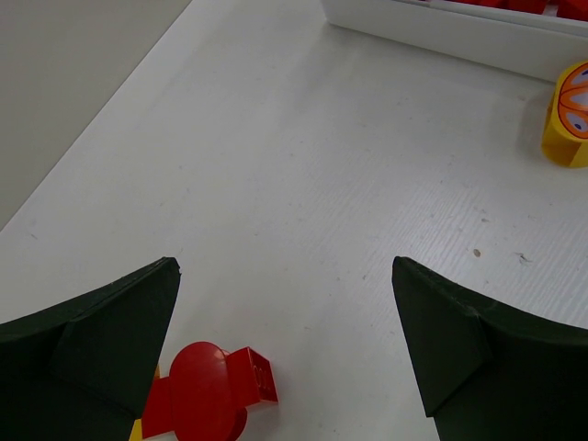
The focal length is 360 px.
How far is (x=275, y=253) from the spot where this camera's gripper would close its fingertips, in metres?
0.15

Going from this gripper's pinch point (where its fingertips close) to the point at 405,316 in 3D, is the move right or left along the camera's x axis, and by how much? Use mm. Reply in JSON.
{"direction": "right", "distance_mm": 46}

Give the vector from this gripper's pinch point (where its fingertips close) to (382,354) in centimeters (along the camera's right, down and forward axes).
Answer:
(6.4, 7.0, 9.2)

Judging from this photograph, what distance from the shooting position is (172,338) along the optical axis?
30.6 centimetres

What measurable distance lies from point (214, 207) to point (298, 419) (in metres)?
0.20

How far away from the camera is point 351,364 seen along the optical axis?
0.25m

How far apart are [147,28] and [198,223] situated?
0.31 meters

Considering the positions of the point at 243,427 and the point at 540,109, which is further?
the point at 540,109

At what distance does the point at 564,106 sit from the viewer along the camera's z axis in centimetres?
22.8

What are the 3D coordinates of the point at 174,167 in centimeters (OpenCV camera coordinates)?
(-13.2, -6.2, 38.6)

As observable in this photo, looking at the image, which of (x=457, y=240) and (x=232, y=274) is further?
(x=232, y=274)

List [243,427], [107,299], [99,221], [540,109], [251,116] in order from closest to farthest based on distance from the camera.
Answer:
[107,299] < [243,427] < [540,109] < [251,116] < [99,221]

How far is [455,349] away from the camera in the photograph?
0.09 m

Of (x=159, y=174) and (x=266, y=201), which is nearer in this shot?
(x=266, y=201)

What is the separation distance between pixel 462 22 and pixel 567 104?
0.10 metres

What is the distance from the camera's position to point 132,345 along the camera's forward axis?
0.365 ft

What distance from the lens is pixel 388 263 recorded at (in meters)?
0.26

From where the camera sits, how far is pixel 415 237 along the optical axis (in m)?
0.26

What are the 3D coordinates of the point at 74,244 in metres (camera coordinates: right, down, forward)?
(-0.248, 0.021, 0.398)

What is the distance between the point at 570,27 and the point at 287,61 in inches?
9.73

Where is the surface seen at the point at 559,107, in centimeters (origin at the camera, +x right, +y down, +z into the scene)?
(17.0, -7.6, 22.9)

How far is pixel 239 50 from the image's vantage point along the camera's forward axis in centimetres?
42.1

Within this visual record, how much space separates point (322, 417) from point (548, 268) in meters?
0.17

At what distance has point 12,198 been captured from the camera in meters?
0.45

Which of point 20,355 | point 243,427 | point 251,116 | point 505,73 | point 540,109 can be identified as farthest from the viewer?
point 251,116

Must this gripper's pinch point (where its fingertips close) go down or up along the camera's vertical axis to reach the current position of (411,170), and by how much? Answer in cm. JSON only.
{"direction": "up", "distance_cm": 6.0}

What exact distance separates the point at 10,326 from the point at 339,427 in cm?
21.0
